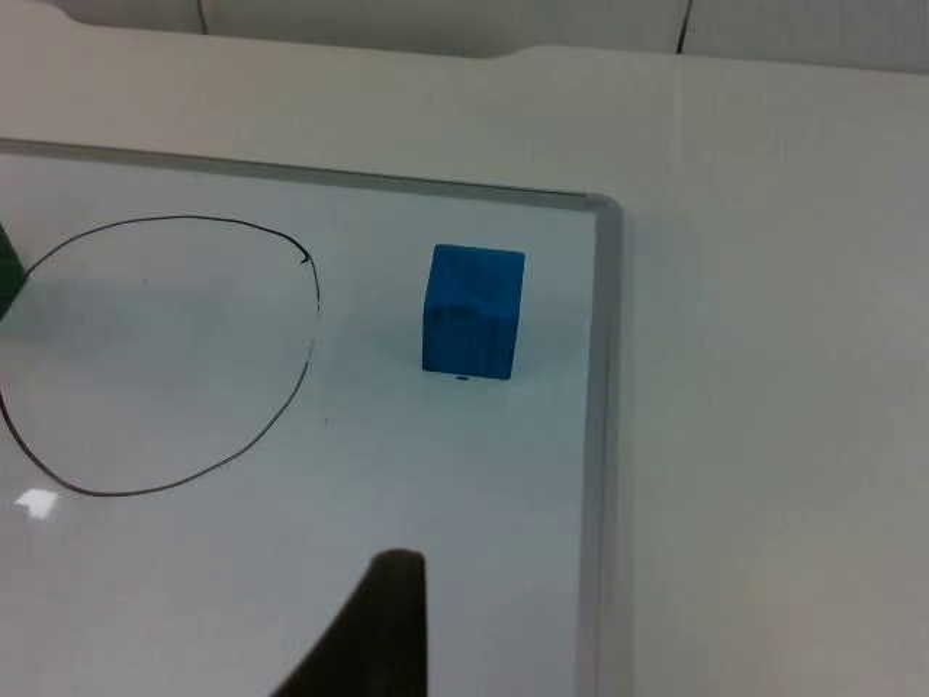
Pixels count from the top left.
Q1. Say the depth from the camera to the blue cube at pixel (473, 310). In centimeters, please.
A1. The depth is 44.4 cm.

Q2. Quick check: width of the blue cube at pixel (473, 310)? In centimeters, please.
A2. About 4.8 cm, judging by the image.

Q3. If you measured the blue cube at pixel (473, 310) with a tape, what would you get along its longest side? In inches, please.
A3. 2.8 in or so.

